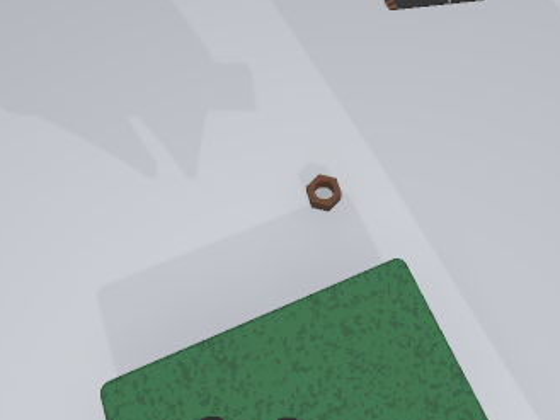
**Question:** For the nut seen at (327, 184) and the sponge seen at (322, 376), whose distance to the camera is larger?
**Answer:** the nut

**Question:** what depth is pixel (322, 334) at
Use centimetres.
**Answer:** 15.0 cm

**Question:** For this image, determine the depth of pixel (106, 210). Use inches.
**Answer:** 7.9 in

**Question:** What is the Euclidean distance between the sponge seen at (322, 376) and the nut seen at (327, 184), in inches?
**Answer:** 3.2 in

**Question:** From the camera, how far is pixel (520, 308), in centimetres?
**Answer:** 17.8 cm

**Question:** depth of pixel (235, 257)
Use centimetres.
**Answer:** 19.0 cm

